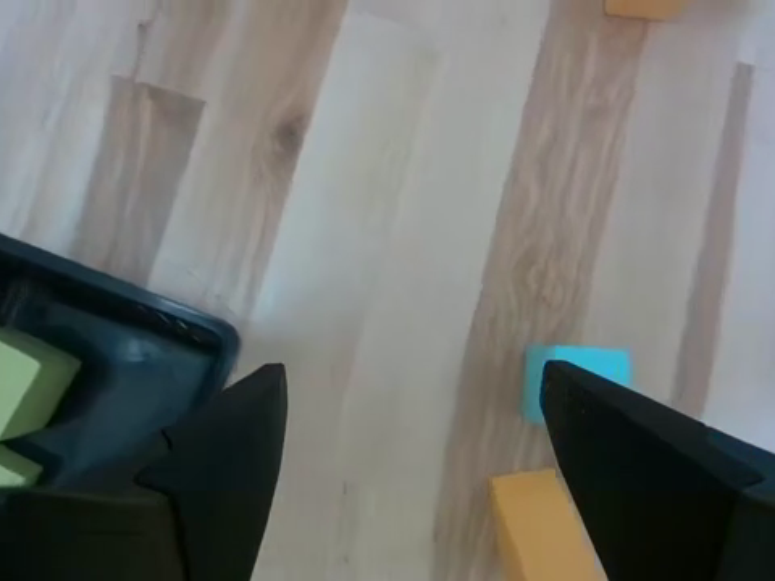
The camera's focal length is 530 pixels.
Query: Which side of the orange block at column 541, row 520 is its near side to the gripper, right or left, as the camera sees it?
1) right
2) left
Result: 2
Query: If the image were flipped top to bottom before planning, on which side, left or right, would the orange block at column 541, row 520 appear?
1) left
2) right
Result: 2
